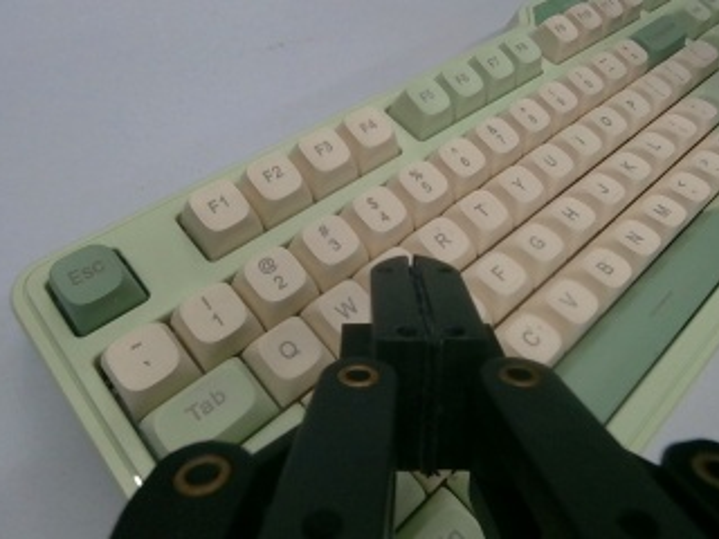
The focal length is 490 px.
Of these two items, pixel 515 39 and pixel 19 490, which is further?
pixel 515 39

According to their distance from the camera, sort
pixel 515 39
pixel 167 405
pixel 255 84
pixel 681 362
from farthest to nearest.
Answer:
1. pixel 255 84
2. pixel 515 39
3. pixel 681 362
4. pixel 167 405

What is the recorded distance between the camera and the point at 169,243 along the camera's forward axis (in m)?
0.14

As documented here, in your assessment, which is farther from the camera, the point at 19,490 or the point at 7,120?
the point at 7,120

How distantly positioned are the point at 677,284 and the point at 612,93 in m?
0.10

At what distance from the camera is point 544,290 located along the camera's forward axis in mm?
143

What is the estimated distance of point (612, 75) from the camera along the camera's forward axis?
0.661 ft

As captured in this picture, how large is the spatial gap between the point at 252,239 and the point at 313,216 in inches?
0.78

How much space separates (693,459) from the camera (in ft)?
0.18

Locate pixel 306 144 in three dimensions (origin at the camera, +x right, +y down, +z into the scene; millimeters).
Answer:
(-17, -39, 153)

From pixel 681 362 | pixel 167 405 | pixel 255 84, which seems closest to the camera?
pixel 167 405

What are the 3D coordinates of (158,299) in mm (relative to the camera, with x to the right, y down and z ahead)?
(-54, 8, 130)

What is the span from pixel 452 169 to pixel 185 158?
0.11 metres

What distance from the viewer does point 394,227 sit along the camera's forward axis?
5.72 inches

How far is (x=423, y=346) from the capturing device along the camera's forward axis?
7.2cm

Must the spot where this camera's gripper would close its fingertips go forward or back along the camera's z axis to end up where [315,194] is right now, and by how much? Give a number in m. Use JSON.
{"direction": "forward", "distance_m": 0.041}

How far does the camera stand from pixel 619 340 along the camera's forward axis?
13.5 cm

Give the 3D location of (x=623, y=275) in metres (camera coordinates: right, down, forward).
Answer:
(0.080, 0.002, 0.147)

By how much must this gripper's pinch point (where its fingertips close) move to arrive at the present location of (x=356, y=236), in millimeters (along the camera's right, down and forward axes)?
(-11, -17, 27)

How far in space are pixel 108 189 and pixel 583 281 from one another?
0.17 m

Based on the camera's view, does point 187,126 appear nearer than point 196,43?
Yes

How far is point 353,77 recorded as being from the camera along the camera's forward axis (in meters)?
0.24

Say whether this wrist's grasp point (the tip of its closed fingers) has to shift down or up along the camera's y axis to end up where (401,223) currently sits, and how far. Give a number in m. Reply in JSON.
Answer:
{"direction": "up", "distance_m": 0.021}

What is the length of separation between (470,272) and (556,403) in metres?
0.08

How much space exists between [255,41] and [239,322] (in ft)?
0.61

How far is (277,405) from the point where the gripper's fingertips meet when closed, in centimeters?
4.0

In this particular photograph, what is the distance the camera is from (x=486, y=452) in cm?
6.8
